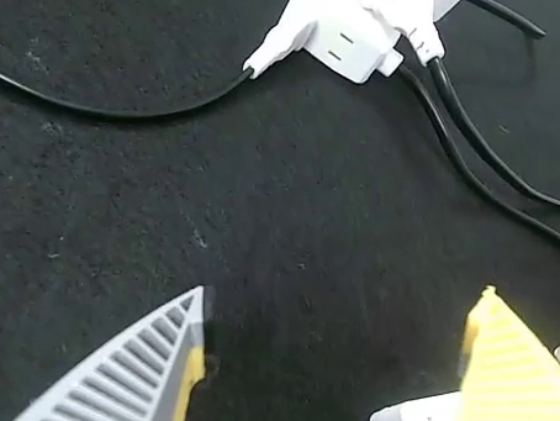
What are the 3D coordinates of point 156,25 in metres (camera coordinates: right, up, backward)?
(-0.055, 0.082, -0.245)

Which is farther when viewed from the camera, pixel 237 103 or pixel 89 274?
pixel 237 103

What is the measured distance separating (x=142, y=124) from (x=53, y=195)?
0.05 m

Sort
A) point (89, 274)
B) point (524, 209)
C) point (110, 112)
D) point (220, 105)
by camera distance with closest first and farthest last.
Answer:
point (89, 274) < point (110, 112) < point (220, 105) < point (524, 209)

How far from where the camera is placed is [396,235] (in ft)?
0.81

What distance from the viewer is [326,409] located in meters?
0.19

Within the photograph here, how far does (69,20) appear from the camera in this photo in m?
0.23

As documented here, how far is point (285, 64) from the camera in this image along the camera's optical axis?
268 millimetres

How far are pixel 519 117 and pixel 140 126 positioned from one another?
0.23 metres

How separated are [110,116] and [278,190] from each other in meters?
0.07

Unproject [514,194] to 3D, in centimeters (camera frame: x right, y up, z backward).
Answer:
(12.0, 0.8, -29.7)

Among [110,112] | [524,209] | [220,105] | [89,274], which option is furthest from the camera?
[524,209]

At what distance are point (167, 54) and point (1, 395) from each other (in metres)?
0.15

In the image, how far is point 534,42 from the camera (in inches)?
15.25

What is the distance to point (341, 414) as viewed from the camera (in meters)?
0.19

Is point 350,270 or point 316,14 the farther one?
point 316,14

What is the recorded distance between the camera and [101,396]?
9.3 centimetres

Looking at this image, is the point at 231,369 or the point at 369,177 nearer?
the point at 231,369

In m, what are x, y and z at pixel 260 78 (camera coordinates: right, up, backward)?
(-0.009, 0.061, -0.258)

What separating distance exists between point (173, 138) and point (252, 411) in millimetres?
106

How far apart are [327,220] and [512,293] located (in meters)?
0.09

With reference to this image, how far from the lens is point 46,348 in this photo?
0.521 ft

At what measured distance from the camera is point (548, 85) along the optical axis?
0.37 meters
